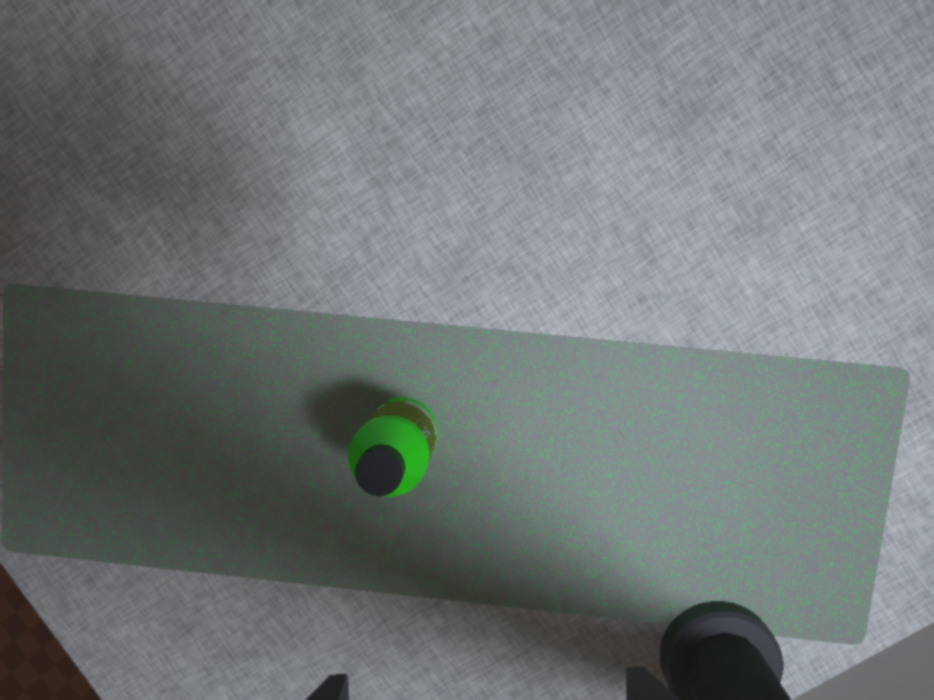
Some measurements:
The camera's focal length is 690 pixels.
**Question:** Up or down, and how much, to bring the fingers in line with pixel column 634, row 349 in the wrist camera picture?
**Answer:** The vertical component of pixel column 634, row 349's offset from the gripper axis, in the wrist image, is 1.9 inches up.

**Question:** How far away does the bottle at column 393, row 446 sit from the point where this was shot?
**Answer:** The bottle at column 393, row 446 appears at a camera distance of 17.4 inches.

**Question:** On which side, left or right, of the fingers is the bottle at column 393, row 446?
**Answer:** Compared with the jaws, the bottle at column 393, row 446 is off to the left.

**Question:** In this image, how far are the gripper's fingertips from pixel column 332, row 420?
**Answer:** The Euclidean distance from the gripper fingertips to pixel column 332, row 420 is 15.2 inches.

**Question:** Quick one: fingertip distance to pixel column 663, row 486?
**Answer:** The gap between the jaw tips and pixel column 663, row 486 is about 15.4 inches.

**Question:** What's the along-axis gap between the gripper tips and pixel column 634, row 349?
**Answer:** The remaining forward travel before the fingers are even with pixel column 634, row 349 is 14.1 inches.

